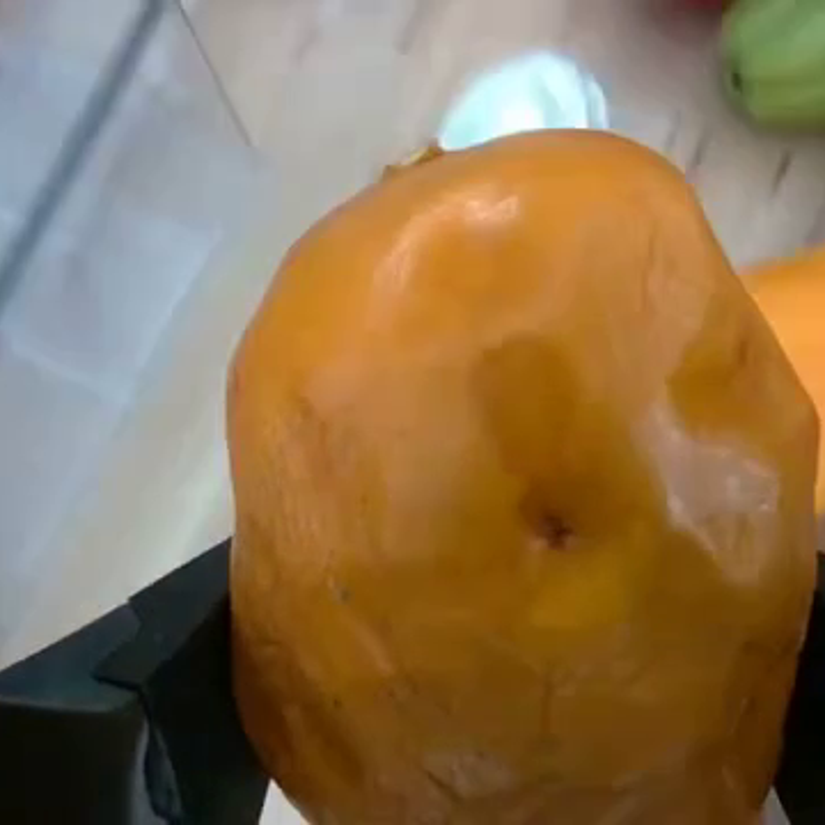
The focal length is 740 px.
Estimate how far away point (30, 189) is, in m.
0.267
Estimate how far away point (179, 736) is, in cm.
6.5
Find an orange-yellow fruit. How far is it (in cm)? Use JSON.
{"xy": [523, 415], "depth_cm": 6.0}
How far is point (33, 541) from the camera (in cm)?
25.6
